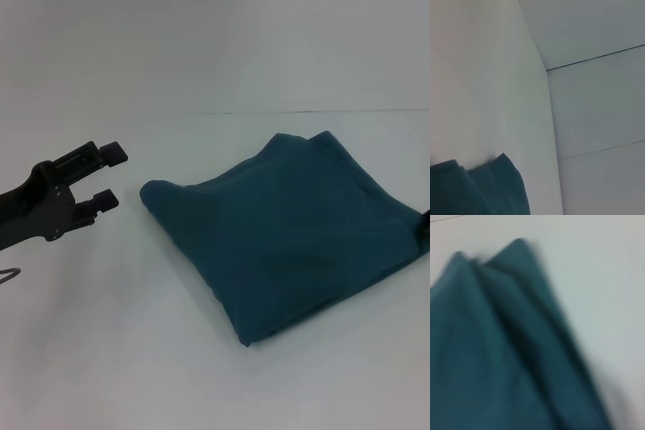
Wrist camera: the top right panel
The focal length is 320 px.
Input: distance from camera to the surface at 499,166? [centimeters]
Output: 48.1
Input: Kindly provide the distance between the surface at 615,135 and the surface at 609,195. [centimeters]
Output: 18.7
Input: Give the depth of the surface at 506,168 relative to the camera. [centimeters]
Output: 50.5
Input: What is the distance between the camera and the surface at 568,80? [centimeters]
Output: 118.2
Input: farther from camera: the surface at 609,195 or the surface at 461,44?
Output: surface at 609,195
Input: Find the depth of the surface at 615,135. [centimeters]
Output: 98.9
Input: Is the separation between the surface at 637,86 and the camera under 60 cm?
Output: nope
